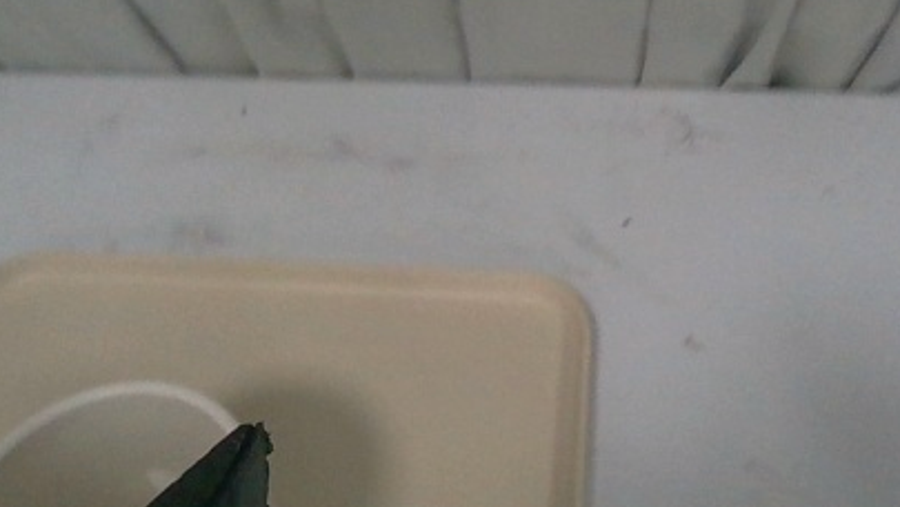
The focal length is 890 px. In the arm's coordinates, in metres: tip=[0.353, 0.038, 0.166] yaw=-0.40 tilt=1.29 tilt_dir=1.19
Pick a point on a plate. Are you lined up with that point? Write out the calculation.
Plate: pixel (454, 401)
Going straight down, the gripper lands: below the image
Gap right in the image ≈ -0.049 m
Gap up in the image ≈ 0.164 m
Image right, in the arm's axes = (cos(yaw), sin(yaw)) = (cos(-0.40), sin(-0.40)) = (0.921, -0.389)
Image up, in the arm's axes = (-sin(yaw), cos(yaw)) = (0.389, 0.921)
Move = gap right × image right + gap up × image up = -0.049 × (0.921, -0.389) + 0.164 × (0.389, 0.921) = (0.019, 0.170) m
Target = tip + move = (0.353, 0.038) + (0.019, 0.170) = (0.372, 0.208) m
Distance to move = √(0.019² + 0.170²) = 0.171 m
Lined up (within 0.02 m)? 0.171 ≥ 0.02, so no
